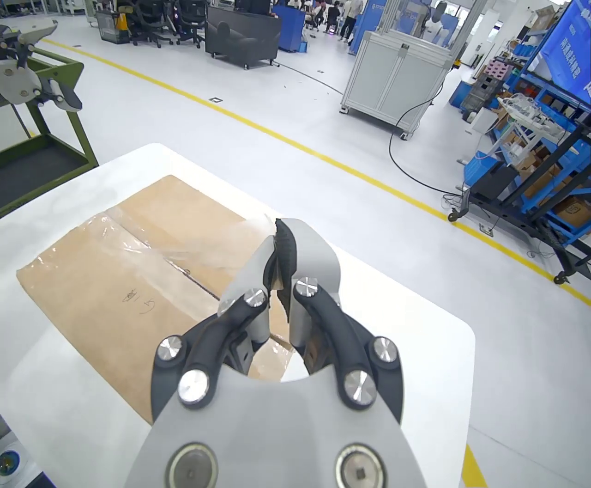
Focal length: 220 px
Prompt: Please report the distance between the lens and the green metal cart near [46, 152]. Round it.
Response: 0.78 m

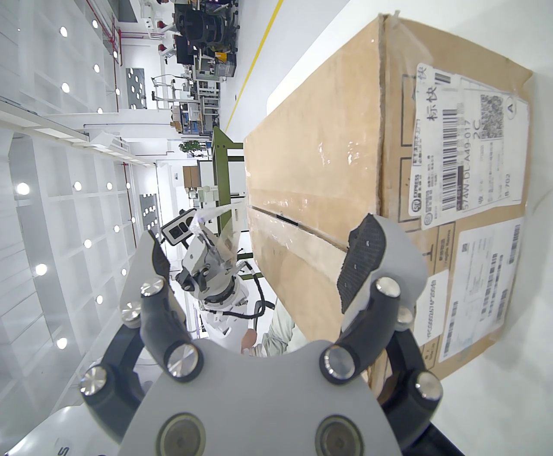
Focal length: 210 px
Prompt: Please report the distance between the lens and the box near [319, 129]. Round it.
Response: 0.14 m

